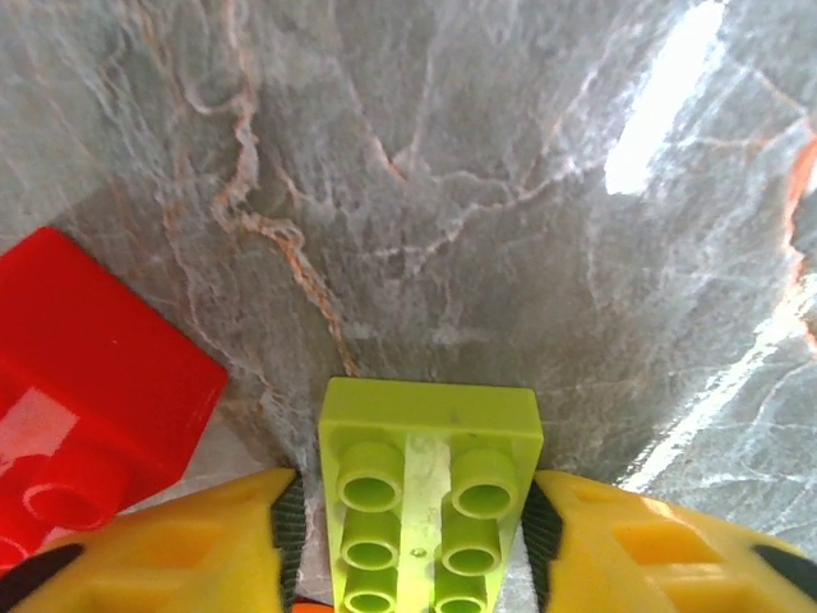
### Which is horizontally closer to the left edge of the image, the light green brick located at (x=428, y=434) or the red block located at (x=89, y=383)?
the red block

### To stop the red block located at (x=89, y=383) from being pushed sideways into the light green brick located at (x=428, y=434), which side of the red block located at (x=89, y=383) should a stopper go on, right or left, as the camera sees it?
right

